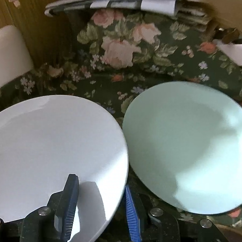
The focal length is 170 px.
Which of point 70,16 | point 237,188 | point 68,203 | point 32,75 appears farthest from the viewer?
point 70,16

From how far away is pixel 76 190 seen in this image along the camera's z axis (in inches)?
3.99

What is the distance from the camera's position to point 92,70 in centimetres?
28.1

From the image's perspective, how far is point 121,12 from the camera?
0.656 ft

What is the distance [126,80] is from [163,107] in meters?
0.082

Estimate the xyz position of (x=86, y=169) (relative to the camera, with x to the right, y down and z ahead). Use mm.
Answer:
(-27, 38, 126)

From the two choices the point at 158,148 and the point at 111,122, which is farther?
the point at 158,148

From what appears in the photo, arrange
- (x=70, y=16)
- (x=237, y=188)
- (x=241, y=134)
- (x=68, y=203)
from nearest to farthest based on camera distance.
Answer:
(x=68, y=203), (x=237, y=188), (x=241, y=134), (x=70, y=16)

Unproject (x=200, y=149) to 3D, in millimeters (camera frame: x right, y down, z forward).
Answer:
(95, 31, 179)

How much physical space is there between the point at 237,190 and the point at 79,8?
29.9 centimetres

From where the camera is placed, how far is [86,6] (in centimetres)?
19.1

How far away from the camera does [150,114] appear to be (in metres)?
0.214

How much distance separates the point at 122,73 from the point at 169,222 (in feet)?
0.790

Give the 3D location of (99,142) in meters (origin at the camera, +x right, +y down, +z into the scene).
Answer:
(-0.018, 0.017, 0.137)

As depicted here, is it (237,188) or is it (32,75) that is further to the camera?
(32,75)

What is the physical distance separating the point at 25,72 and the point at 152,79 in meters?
0.198

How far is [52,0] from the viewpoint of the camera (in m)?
0.246

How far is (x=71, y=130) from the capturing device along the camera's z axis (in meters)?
0.156

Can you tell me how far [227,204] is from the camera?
0.121 meters

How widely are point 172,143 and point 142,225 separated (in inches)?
5.20

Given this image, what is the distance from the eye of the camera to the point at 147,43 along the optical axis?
8.20 inches

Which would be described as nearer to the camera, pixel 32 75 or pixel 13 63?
pixel 13 63

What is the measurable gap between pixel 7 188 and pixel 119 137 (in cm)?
11.9
